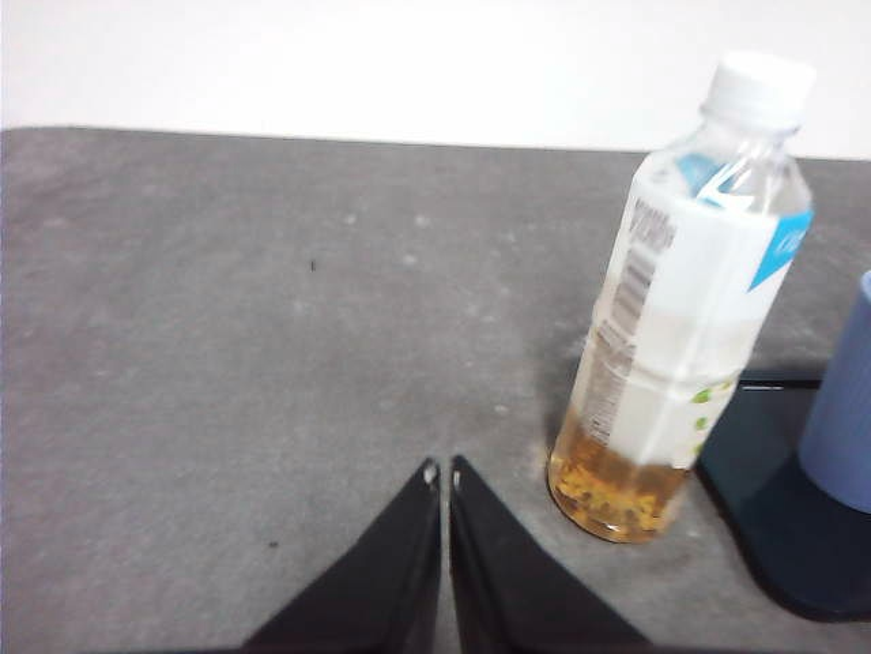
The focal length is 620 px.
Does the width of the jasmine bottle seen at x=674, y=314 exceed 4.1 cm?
yes
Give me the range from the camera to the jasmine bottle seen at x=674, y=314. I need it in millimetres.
221 mm
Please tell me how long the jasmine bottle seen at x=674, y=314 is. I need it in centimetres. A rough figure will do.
21 cm
